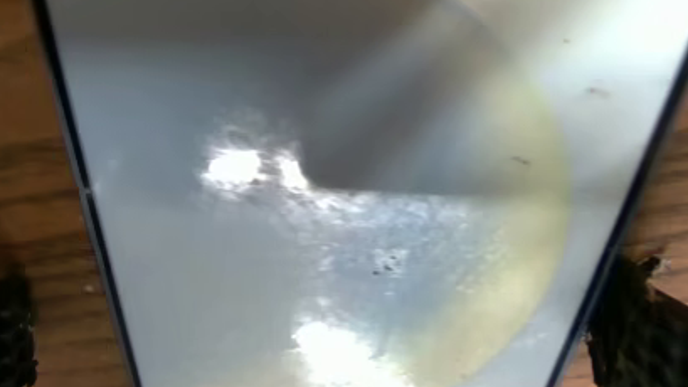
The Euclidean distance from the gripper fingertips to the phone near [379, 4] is 2.2 in.
